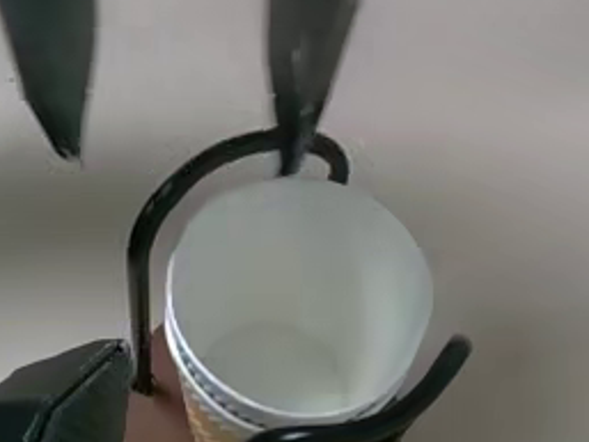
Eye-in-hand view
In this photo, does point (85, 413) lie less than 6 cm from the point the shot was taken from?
No

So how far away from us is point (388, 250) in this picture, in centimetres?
25.7 cm

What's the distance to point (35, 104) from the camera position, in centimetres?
20.7 cm

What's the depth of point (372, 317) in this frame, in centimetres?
27.2 cm

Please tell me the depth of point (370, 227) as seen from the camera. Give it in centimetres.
25.7 cm

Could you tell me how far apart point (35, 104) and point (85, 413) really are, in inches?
5.4 in

